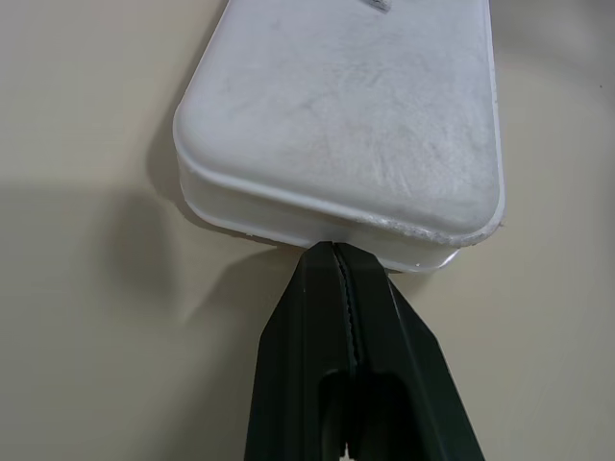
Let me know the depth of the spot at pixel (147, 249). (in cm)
It's about 9.8 centimetres away.

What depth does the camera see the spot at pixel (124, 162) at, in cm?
It's about 10.7 centimetres away.

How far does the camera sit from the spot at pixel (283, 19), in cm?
I'd estimate 9.9 centimetres.

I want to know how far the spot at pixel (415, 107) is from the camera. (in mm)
That's 94 millimetres.

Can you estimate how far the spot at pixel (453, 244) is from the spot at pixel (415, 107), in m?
~0.035 metres

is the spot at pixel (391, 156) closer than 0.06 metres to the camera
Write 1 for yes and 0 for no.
0

